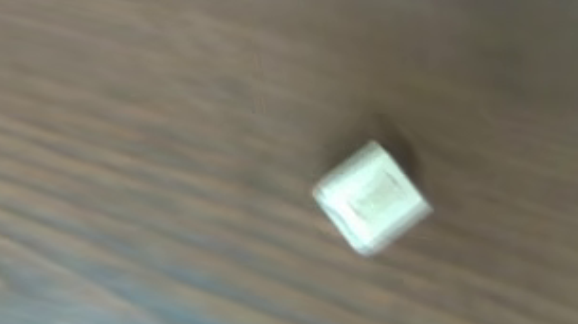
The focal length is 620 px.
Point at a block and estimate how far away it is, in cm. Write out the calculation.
Position in the image: (368, 196)
Opposite edges: (337, 225), (405, 173)
Size in the image = √((405 − 337)² + (225 − 173)²) = 86 px
Actual size ≈ 3.3 cm
Distance = focal length × actual size ÷ size in the image = 620 × 3.3 ÷ 86 = 23.8 cm
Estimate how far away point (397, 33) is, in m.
0.280
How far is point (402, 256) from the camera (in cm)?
26.8
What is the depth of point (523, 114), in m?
0.275
